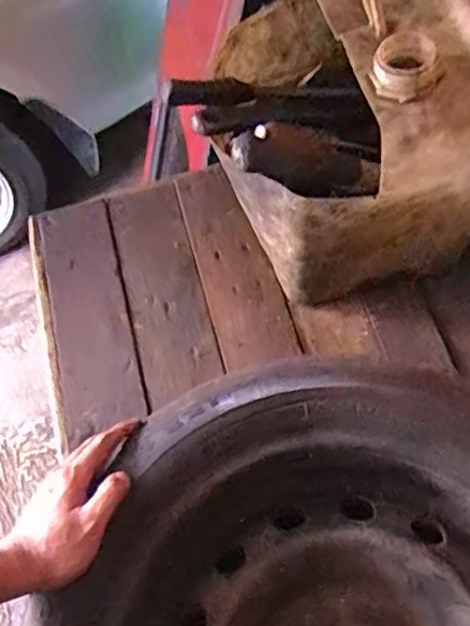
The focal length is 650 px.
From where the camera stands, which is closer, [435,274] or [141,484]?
[141,484]

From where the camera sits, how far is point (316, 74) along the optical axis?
0.79m

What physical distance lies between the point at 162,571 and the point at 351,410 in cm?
20.9

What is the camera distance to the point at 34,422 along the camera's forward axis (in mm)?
1456

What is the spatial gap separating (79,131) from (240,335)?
92.4 cm

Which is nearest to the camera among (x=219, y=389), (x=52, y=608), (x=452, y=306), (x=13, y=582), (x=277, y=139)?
(x=13, y=582)

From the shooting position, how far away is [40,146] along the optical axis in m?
1.52

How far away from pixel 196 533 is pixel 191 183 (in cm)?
50.3

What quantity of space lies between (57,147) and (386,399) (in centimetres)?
121.2

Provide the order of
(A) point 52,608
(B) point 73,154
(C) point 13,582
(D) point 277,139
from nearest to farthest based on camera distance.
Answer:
(C) point 13,582
(A) point 52,608
(D) point 277,139
(B) point 73,154

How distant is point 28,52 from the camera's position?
1.42 metres

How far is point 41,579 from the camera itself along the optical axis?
471 millimetres

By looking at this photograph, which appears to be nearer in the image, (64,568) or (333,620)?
(64,568)

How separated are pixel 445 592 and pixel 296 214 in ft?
1.21

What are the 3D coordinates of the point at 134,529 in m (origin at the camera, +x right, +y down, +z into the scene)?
(-0.084, 0.180, 0.533)

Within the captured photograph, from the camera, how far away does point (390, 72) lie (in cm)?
56.7

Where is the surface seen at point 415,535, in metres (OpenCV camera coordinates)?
(0.155, 0.191, 0.553)

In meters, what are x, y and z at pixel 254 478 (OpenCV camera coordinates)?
(0.017, 0.142, 0.555)

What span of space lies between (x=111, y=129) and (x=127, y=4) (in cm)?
30.2

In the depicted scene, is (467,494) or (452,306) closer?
(467,494)

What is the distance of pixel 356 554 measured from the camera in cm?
53.9

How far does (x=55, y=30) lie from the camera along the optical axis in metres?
1.37

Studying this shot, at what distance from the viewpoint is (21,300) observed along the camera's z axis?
66.08 inches
